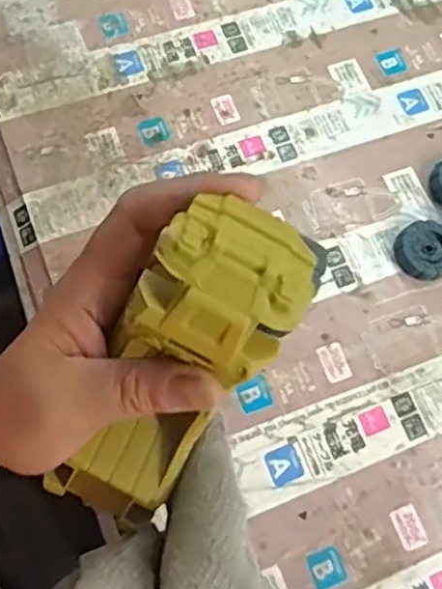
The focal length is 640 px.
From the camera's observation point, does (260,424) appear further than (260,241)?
Yes

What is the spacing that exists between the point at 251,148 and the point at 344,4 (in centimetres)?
15.0

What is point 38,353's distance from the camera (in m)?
0.253

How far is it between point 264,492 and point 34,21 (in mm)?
365

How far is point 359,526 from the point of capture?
40.1 cm

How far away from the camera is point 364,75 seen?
473 mm

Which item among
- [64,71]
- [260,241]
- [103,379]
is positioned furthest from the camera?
[64,71]

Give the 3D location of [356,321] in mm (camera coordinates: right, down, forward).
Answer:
(87, 16, 426)

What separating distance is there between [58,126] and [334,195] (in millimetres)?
199

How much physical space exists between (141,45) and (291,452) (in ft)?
0.997

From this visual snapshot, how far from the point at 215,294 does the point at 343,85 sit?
1.032 feet

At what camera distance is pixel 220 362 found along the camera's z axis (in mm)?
225

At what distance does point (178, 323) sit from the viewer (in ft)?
0.714

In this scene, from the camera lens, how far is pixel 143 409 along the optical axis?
240mm

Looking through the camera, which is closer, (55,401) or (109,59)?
(55,401)

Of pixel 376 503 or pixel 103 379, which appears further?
pixel 376 503

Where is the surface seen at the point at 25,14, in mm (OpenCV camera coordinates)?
(-147, -211, 452)

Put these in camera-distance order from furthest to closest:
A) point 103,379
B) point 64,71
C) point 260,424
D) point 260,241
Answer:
point 64,71
point 260,424
point 103,379
point 260,241

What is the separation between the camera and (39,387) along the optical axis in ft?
0.816

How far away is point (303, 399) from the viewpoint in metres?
0.410

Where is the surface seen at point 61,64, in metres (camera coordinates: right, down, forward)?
(-0.117, -0.169, 0.446)

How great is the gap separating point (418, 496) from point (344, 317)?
113 millimetres

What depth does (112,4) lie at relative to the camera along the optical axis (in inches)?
18.26
